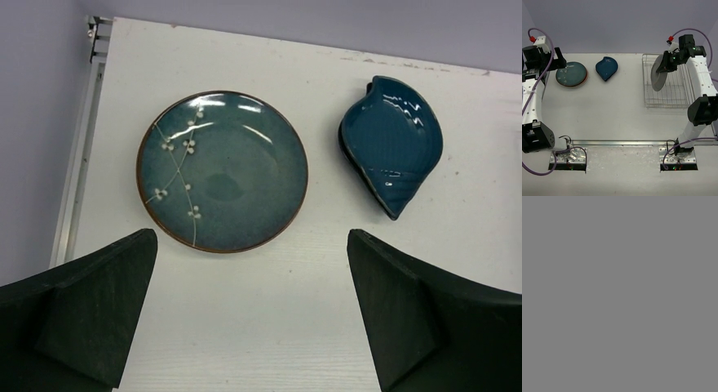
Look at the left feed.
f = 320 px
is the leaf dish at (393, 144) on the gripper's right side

yes

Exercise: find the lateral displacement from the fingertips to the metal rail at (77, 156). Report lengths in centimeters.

For the metal rail at (77, 156): 24.8cm to the left.

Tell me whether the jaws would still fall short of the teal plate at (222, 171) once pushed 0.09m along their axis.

yes

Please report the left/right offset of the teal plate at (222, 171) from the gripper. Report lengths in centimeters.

Probably 4.8cm to the left.

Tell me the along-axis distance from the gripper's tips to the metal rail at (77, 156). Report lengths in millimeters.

Around 238mm to go.

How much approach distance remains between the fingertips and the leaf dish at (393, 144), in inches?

The leaf dish at (393, 144): 11.0in.

